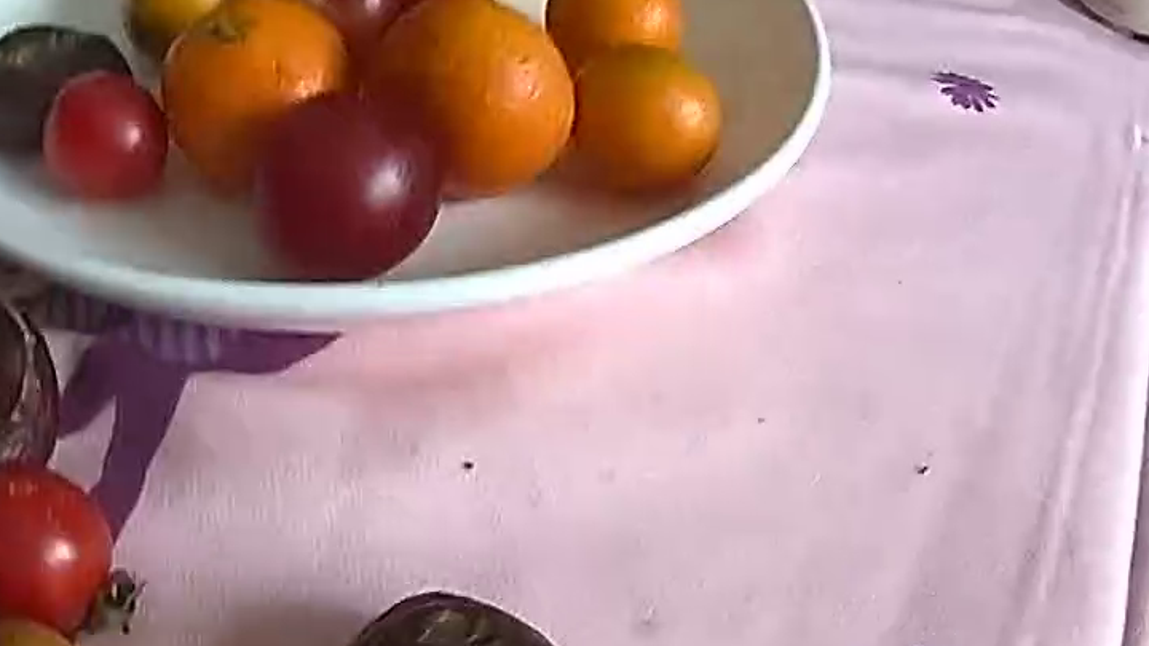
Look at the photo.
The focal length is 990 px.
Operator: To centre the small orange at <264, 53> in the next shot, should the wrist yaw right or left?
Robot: Left
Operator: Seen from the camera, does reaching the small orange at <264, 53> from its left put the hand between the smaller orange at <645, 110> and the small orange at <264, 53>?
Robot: No
